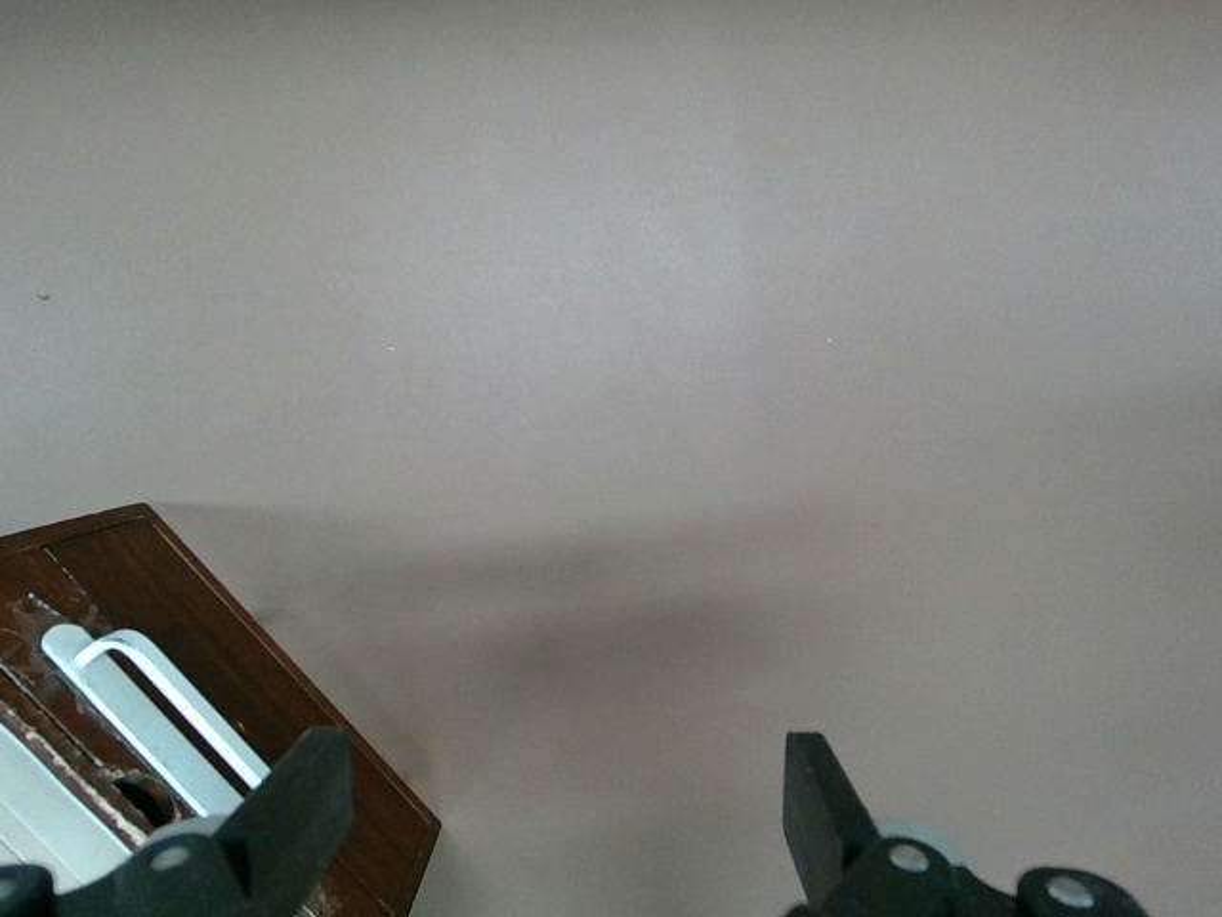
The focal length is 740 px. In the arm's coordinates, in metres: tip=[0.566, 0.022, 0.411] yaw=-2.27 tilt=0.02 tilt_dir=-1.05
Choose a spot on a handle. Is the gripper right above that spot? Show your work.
Handle: pixel (163, 709)
Going straight down, the gripper lands at: (593, 460)
Offset right in the image ≈ -0.260 m
Offset up in the image ≈ -0.129 m
Image right, in the arm's axes = (cos(yaw), sin(yaw)) = (cos(-2.27), sin(-2.27)) = (-0.644, -0.765)
Image up, in the arm's axes = (-sin(yaw), cos(yaw)) = (0.765, -0.644)
Move = offset right × image right + offset up × image up = -0.260 × (-0.644, -0.765) + (-0.129) × (0.765, -0.644) = (0.069, 0.282) m
Target = tip + move = (0.566, 0.022) + (0.069, 0.282) = (0.635, 0.304) m
Distance to move = √(0.069² + 0.282²) = 0.290 m
Lined up (within 0.02 m)? 0.290 ≥ 0.02, so no
